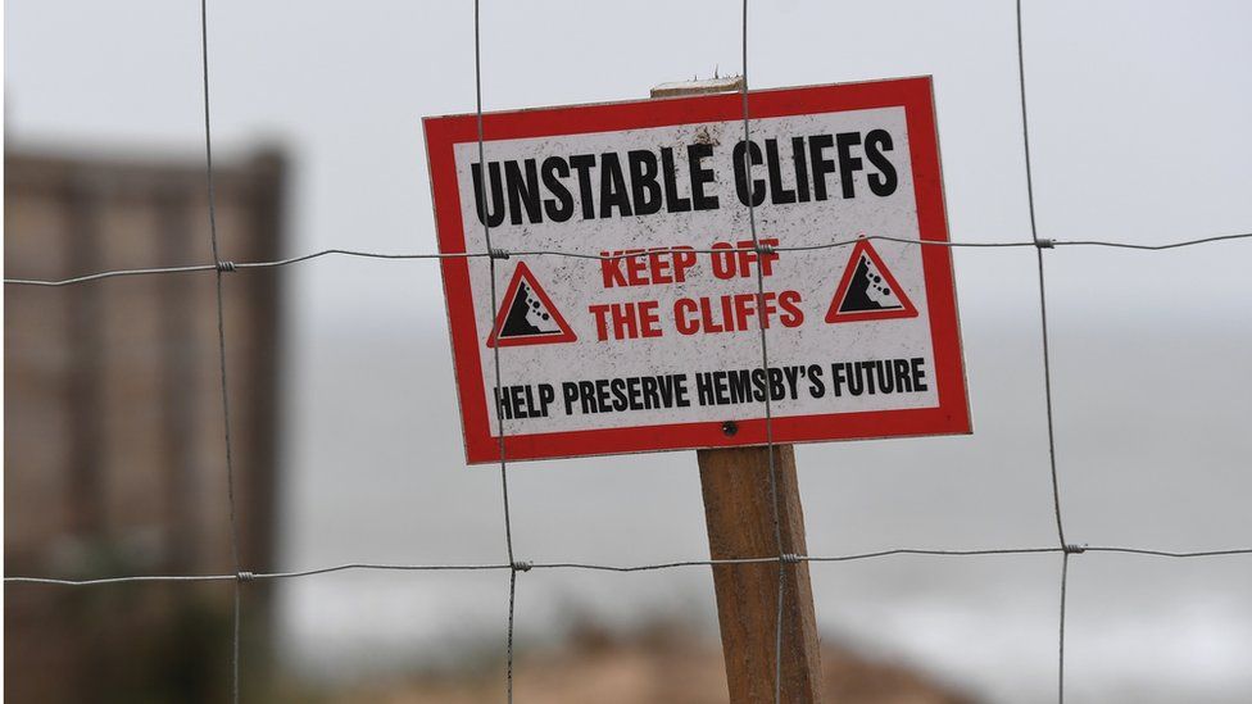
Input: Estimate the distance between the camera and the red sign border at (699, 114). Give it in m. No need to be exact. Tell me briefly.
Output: Roughly 1.5 meters.
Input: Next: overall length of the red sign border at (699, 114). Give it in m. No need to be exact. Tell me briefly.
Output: About 0.4 meters, I think.
